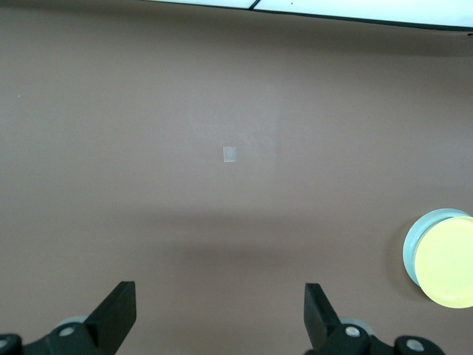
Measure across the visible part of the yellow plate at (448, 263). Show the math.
Physical size ≈ 17.6 cm
Opposite edges: (443, 220), (443, 305)
Apparent size = 305 - 220 = 85 px
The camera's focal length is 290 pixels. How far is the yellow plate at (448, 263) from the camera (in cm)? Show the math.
Distance from the camera = focal length · physical size / apparent size = 290 · 17.6 / 85 = 60.0 cm
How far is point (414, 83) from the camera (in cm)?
57.0
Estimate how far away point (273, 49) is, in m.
0.558
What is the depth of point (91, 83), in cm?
55.3
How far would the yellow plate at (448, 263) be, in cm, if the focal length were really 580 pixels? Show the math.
Distance from the camera = focal length · physical size / apparent size = 580 · 17.6 / 85 = 120.1 cm
